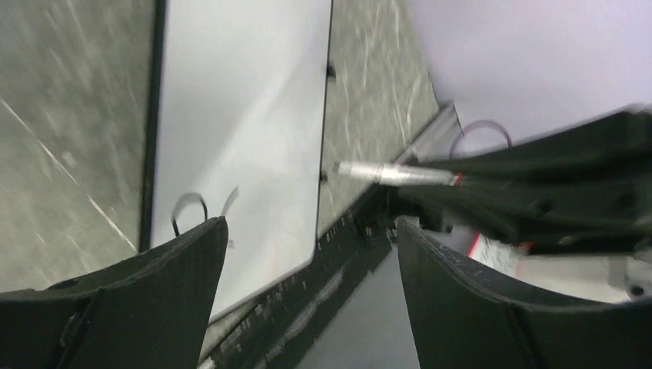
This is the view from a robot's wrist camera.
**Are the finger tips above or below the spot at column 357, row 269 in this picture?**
Above.

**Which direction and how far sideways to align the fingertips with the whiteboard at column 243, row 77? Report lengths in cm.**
5.7 centimeters left.

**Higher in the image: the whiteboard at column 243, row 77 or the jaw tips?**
The whiteboard at column 243, row 77.

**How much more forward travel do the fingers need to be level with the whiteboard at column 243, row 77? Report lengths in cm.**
14.1 centimeters.

